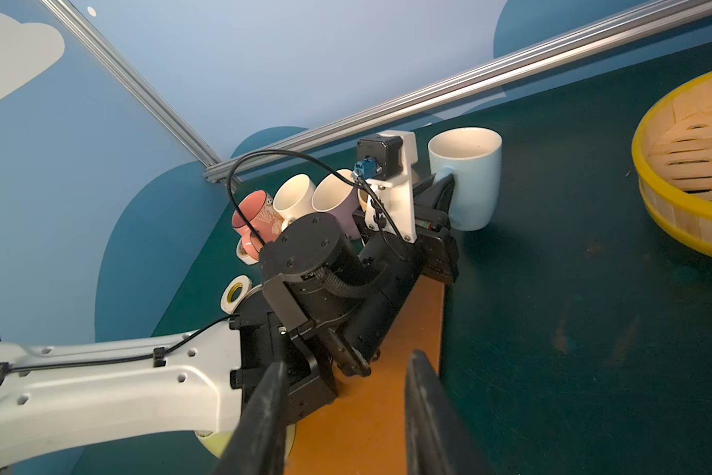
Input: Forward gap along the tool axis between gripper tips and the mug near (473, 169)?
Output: about 28.5 cm
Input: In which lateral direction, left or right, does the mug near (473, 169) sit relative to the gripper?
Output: right
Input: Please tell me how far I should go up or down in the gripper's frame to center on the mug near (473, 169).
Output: down by 5.8 cm
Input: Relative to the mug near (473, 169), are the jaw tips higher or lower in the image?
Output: lower
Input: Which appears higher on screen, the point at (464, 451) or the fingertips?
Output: the fingertips
